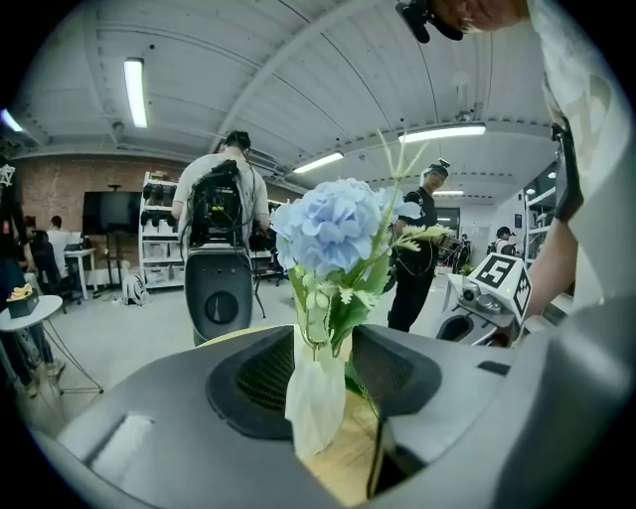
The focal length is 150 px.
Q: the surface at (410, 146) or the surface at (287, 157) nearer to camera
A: the surface at (410, 146)
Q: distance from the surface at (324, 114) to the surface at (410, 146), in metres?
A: around 1.67m
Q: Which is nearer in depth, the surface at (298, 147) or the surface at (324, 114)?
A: the surface at (324, 114)
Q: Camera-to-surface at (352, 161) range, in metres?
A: around 3.11m
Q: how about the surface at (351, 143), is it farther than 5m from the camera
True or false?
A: false
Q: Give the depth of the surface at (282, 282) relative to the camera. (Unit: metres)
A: around 3.16m
